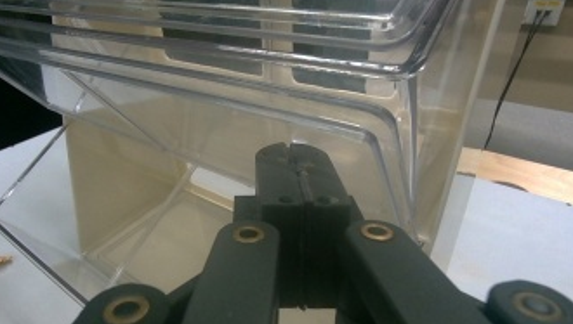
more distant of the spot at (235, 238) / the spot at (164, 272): the spot at (164, 272)
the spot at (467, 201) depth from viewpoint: 36.1 cm
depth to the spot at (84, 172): 29.3 cm
